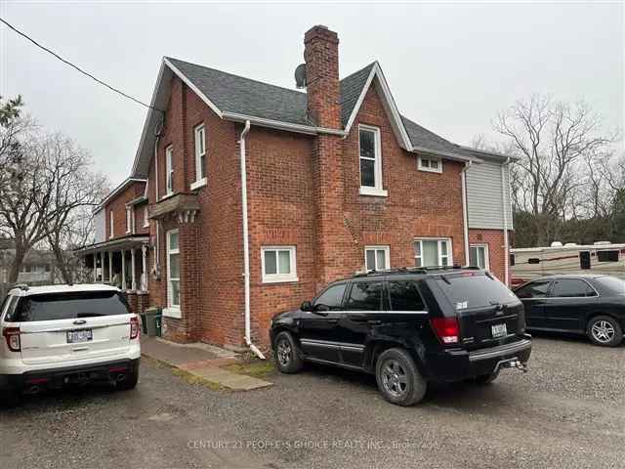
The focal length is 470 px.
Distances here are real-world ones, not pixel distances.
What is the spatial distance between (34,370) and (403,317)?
4.90 metres

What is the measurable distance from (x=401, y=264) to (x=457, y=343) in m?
7.23

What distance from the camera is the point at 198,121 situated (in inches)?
480

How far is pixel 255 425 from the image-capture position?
5770 millimetres

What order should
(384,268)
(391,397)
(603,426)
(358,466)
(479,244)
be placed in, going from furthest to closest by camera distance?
1. (479,244)
2. (384,268)
3. (391,397)
4. (603,426)
5. (358,466)

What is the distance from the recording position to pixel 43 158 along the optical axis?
127ft

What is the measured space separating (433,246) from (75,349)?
1041cm

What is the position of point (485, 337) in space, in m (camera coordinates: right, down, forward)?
(2.21, 1.31, 6.05)

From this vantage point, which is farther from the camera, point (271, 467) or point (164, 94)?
point (164, 94)

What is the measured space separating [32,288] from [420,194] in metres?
10.1

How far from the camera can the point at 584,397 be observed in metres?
6.53

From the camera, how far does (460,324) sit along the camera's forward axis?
5.84 metres

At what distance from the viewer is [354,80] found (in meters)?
13.5

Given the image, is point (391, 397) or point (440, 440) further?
point (391, 397)

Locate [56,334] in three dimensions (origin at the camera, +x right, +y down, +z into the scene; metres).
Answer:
(-3.47, 1.35, 6.42)

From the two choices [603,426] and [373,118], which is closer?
[603,426]

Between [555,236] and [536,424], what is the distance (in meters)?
37.1

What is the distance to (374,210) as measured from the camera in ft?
41.0

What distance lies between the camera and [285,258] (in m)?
11.1

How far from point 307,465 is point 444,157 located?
11.5 metres

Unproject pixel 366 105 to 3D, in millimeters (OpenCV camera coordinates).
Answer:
(1462, -3491, 12805)

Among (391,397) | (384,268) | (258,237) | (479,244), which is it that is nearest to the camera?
(391,397)

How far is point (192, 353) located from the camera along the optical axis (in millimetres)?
10617
